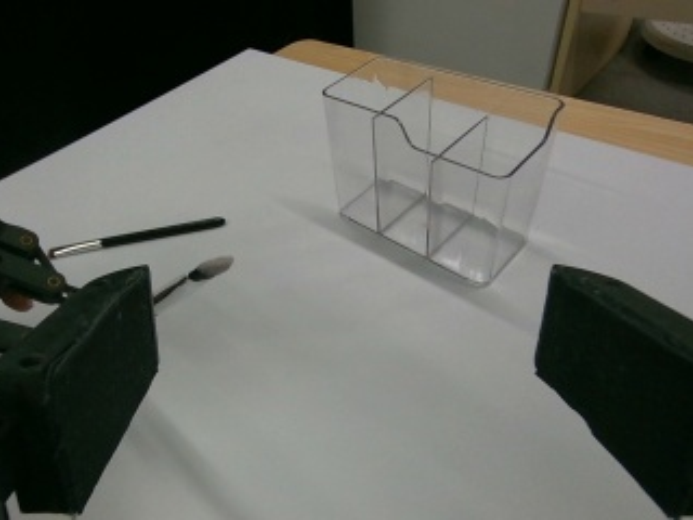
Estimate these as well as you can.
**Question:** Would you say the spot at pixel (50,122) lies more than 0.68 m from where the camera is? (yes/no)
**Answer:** Yes

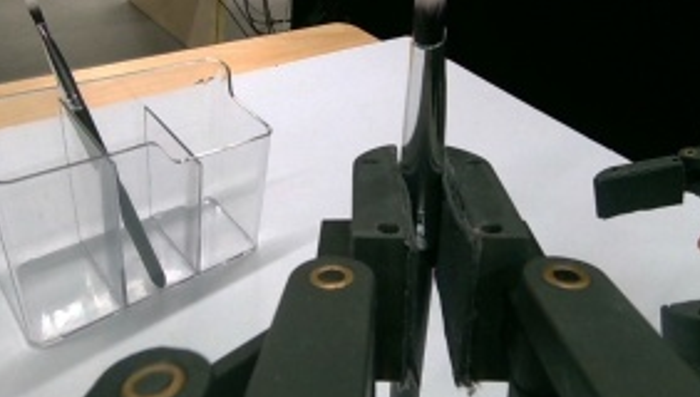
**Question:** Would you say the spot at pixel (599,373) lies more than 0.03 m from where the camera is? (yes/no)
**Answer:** Yes

